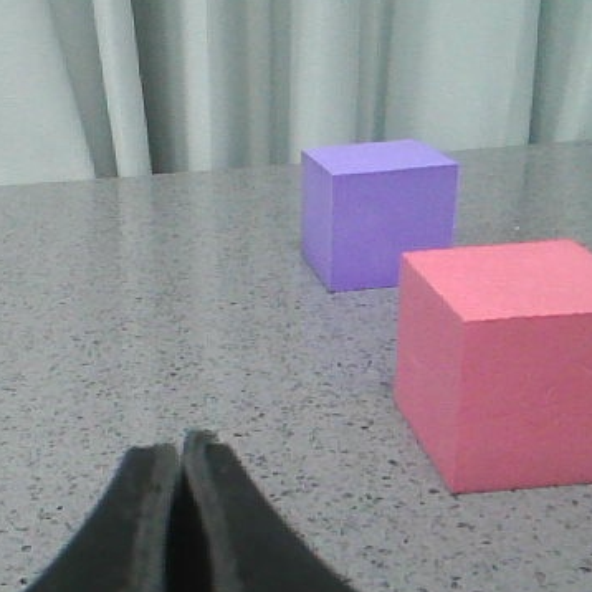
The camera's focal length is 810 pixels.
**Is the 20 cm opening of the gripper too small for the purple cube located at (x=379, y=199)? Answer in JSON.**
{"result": false}

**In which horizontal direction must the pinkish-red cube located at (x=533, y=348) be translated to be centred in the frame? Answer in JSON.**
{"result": "left"}

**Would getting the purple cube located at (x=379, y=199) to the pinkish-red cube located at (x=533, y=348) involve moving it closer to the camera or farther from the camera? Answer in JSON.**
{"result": "closer"}

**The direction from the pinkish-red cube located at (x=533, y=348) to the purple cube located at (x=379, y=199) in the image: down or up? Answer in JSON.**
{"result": "up"}

